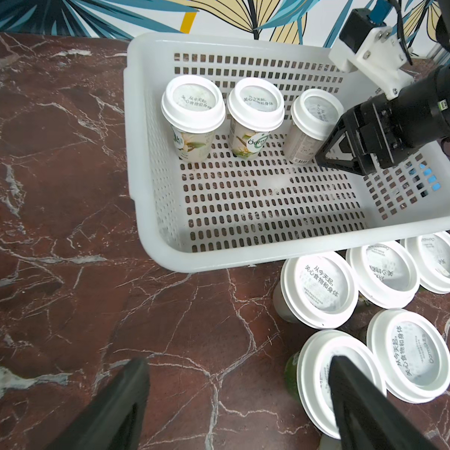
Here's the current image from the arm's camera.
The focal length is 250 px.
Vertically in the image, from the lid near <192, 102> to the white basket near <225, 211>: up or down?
Down.
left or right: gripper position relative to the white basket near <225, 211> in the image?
Right.
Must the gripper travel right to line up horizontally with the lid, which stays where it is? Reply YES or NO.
NO.
